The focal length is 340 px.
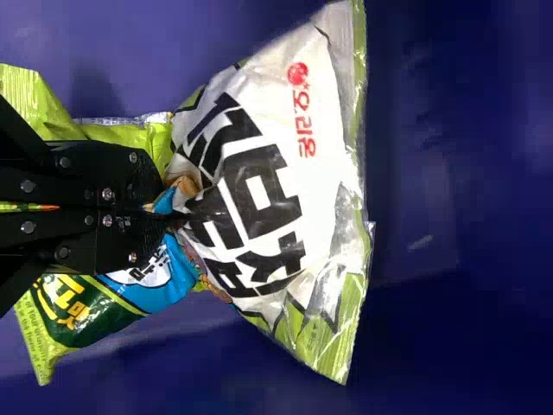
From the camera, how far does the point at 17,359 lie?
8.75 inches

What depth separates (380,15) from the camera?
204 millimetres

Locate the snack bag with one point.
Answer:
(260, 191)

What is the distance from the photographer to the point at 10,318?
221 millimetres

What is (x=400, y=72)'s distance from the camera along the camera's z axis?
206mm

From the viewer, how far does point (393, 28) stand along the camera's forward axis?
0.669ft

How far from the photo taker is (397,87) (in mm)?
207

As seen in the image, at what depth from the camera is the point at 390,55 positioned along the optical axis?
0.205 m
